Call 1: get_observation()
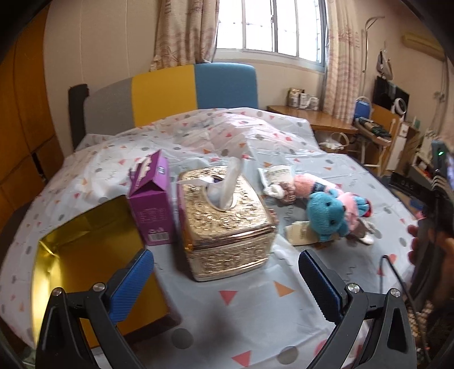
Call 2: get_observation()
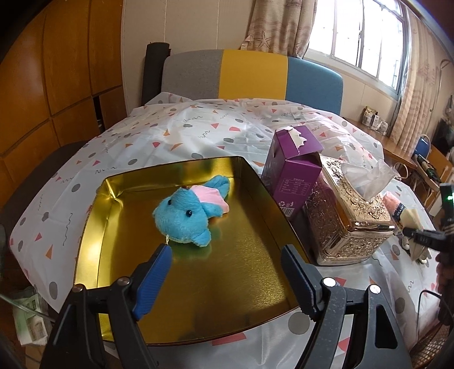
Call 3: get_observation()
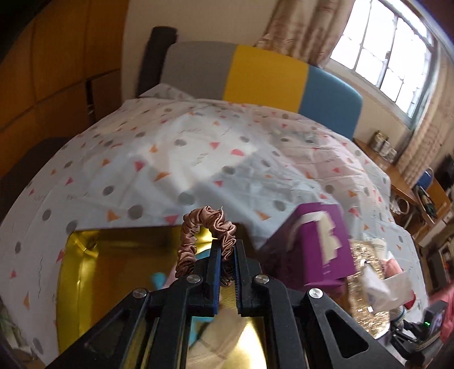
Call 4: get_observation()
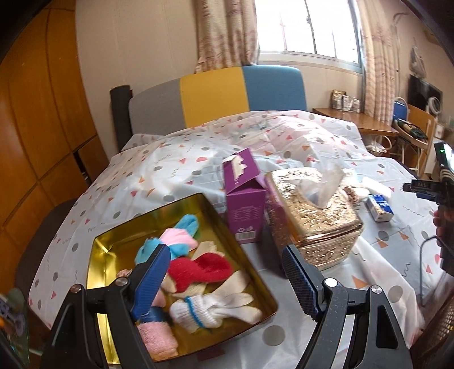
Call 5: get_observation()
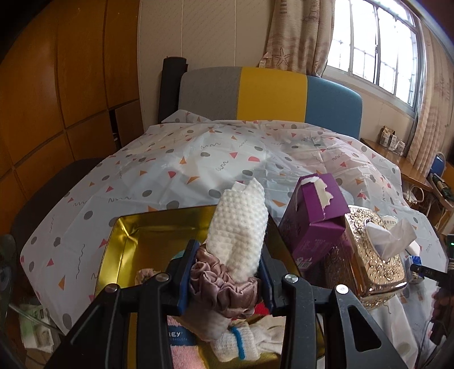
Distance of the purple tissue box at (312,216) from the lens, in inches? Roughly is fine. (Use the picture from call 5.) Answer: 8 inches
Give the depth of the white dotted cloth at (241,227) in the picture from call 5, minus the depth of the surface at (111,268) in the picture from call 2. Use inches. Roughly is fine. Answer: -4 inches
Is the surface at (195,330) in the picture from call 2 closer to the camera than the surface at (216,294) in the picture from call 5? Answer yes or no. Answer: no
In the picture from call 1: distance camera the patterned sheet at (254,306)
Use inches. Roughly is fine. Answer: 8 inches
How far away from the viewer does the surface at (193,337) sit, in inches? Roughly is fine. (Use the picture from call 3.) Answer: 6 inches
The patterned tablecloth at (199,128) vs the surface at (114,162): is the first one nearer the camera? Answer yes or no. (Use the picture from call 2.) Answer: no
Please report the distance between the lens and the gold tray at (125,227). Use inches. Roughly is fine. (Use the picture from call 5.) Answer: 12 inches
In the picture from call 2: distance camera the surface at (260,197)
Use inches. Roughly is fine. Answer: 11 inches
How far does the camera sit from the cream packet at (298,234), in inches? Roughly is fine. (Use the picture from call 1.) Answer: 11 inches
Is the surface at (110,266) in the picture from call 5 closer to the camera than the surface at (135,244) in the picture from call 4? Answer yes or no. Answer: yes
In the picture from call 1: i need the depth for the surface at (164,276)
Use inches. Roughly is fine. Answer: 10 inches
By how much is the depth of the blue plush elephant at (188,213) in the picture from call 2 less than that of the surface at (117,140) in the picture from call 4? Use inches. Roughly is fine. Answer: 34 inches
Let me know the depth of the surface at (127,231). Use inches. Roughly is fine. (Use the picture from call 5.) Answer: 12 inches
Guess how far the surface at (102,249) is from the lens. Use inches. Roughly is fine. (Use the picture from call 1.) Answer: 11 inches
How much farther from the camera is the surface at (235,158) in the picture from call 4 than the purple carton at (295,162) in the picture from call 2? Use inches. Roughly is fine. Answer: 3 inches
